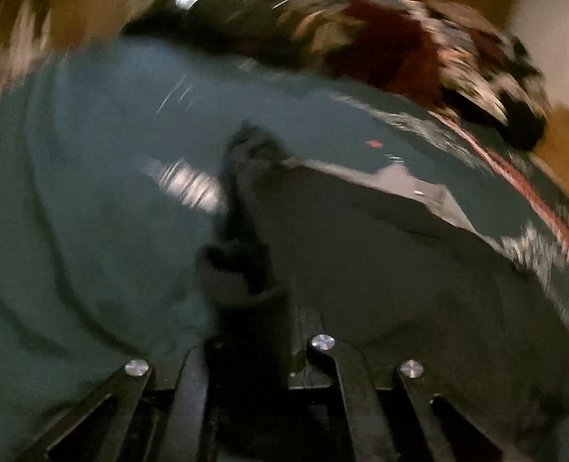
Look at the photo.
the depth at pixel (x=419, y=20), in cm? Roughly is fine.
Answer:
103 cm
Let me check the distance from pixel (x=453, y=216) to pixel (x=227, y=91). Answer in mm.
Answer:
413 mm
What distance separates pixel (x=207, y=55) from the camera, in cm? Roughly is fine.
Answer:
63 cm
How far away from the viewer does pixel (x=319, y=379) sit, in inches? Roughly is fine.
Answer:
3 in
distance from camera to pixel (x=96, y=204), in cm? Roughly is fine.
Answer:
17 cm
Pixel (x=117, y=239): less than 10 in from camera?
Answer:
Yep
